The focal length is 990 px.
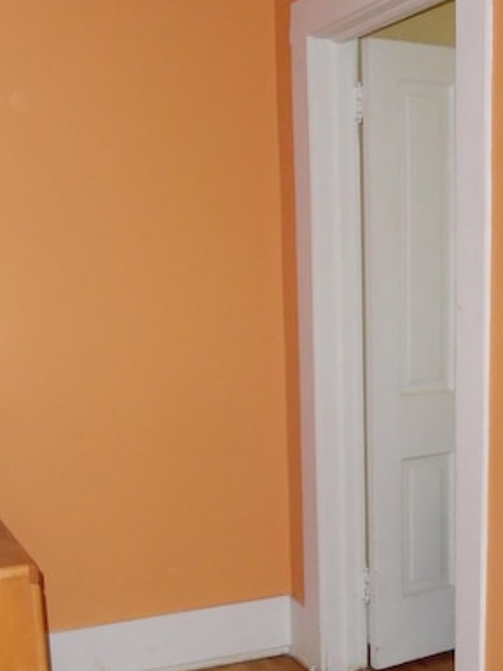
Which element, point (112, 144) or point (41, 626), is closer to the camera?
point (41, 626)

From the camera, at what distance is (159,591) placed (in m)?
3.23

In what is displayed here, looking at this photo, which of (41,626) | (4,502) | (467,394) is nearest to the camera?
(41,626)

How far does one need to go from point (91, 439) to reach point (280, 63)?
52.6 inches

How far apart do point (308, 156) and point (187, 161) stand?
1.27 feet

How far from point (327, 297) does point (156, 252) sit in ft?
1.84

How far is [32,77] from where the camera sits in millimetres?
3027

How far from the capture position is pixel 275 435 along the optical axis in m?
3.39

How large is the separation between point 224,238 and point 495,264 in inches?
46.2

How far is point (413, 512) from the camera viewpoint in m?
3.26

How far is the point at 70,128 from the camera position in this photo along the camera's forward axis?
10.1ft

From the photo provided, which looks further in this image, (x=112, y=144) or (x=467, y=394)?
(x=112, y=144)

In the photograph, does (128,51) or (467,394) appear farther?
(128,51)

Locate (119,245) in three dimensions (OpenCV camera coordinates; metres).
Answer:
(-0.41, -0.27, 3.14)

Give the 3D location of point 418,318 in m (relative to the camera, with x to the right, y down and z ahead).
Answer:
(0.54, -0.05, 3.21)

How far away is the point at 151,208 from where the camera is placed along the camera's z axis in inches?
125

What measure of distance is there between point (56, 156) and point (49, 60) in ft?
0.88

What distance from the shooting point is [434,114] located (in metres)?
3.21

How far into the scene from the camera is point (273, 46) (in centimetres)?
332

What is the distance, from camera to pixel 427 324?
127 inches

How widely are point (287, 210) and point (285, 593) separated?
4.28 feet

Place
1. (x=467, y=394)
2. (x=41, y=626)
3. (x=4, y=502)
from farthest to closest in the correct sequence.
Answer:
(x=4, y=502) → (x=467, y=394) → (x=41, y=626)

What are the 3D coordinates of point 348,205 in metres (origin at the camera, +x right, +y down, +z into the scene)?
(0.30, -0.39, 3.10)
